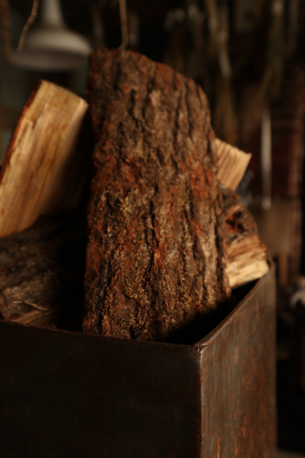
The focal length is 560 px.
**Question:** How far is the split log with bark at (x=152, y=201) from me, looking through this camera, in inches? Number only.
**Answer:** 23

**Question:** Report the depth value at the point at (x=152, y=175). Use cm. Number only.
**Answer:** 60

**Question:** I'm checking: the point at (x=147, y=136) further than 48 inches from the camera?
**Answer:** No.

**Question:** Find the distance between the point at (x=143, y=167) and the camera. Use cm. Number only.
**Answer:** 60

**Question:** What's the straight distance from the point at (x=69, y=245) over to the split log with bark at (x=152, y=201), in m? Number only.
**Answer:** 0.13

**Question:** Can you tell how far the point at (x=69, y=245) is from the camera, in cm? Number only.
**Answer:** 66

